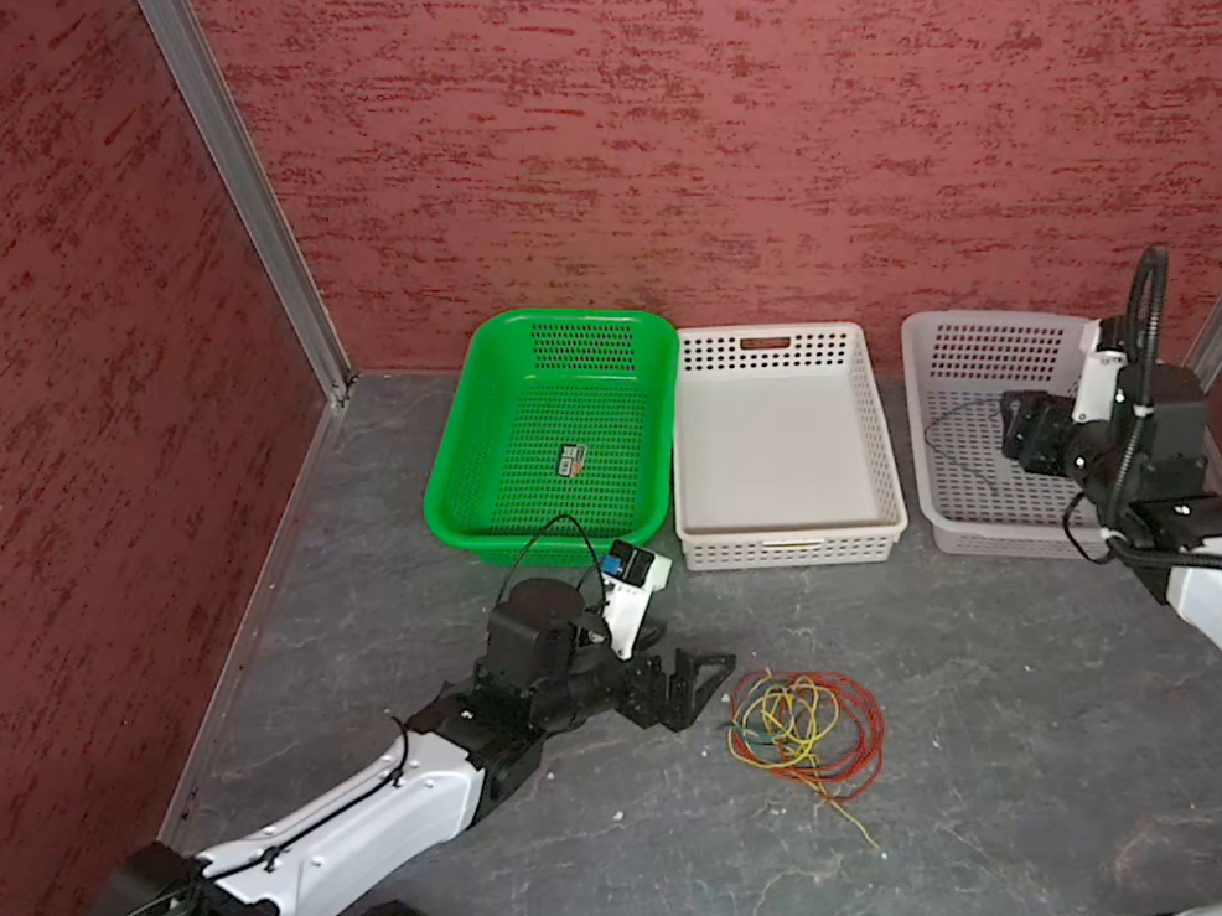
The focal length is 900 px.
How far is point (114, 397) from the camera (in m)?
0.824
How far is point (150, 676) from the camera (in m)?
0.875
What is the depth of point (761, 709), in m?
0.915
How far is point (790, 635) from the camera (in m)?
0.993
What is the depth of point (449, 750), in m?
0.605
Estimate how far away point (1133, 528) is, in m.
0.643
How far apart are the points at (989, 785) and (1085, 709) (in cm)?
14.2
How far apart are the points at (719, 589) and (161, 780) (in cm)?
60.9
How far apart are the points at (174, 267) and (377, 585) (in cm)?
39.6
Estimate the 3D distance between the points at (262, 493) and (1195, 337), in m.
1.245
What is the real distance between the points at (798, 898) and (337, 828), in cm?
46.1
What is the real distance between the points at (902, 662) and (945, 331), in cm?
46.0
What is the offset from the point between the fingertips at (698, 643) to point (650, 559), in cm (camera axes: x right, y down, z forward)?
-3.8, -8.7, -7.9
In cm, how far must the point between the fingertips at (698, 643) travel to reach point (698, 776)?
15.0
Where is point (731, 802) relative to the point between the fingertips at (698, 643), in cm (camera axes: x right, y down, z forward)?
3.1, 16.1, 3.4
